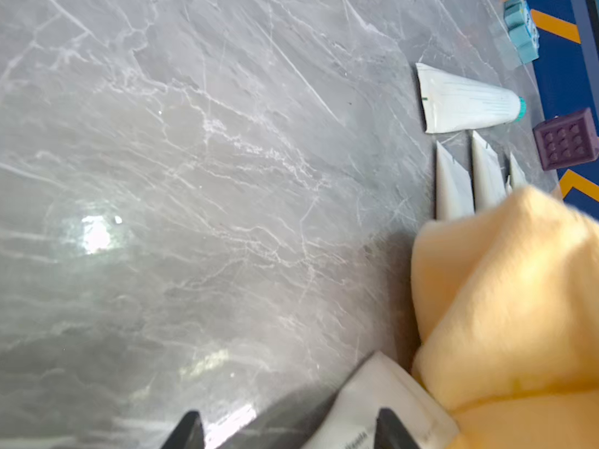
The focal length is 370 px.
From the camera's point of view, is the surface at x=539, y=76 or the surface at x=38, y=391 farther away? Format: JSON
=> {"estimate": "surface at x=539, y=76"}
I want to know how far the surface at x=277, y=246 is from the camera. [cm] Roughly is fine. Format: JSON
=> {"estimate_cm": 16}
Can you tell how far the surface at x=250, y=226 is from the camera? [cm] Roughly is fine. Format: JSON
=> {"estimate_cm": 15}
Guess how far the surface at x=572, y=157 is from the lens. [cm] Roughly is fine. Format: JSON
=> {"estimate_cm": 48}
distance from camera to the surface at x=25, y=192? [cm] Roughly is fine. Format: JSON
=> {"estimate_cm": 10}
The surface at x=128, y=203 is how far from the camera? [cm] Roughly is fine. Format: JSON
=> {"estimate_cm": 12}
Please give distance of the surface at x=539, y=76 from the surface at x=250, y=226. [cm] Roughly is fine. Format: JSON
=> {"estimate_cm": 65}
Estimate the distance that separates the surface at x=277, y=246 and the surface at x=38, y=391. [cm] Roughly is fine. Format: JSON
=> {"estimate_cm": 9}
